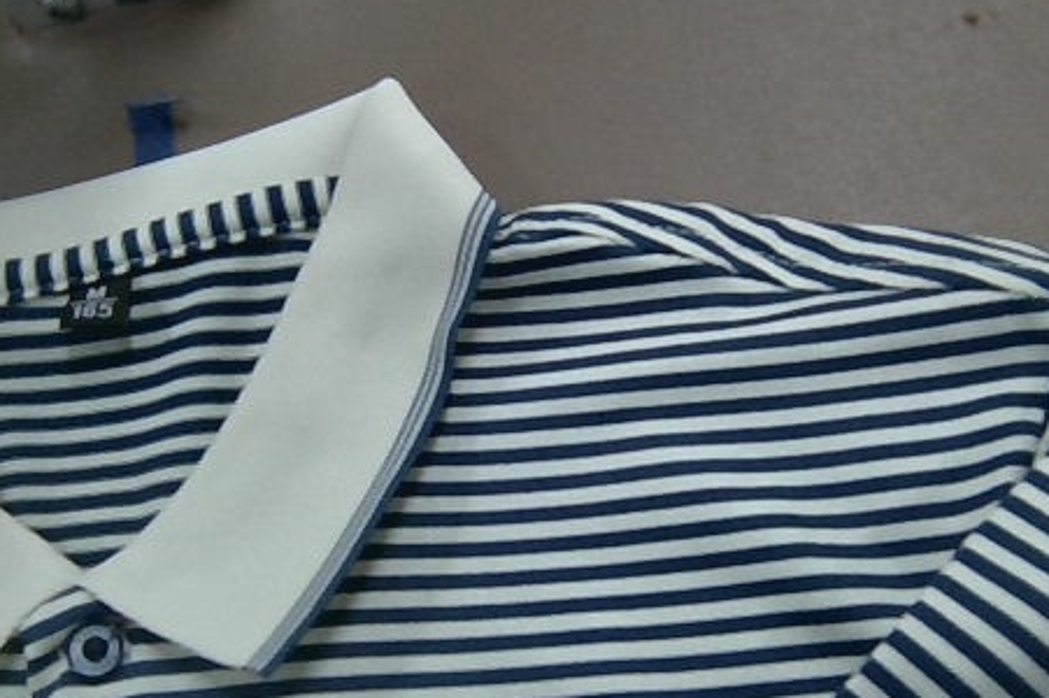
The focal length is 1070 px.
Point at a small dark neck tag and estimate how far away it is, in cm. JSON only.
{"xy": [98, 308], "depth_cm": 23.4}
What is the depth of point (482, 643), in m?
0.20
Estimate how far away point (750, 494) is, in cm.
20.4
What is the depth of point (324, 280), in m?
0.23
